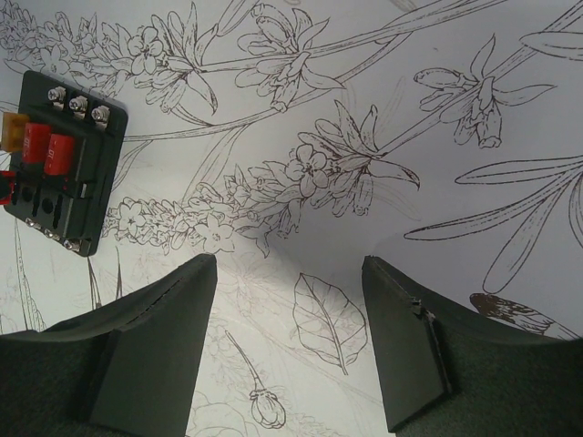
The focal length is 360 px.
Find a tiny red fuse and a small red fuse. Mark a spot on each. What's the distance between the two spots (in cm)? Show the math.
Tiny red fuse: pixel (61, 147), depth ≈ 16.5 cm
Small red fuse: pixel (37, 134), depth ≈ 16.8 cm
Gap across the image ≈ 1.5 cm
Depth gap = 16.8 − 16.5 = 0.3 cm
Distance = √(gap across the image² + depth gap²) = √(1.5² + 0.3²) = 1.5 cm
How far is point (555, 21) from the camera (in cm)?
12.2
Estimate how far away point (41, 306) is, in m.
0.223
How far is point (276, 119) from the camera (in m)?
0.158
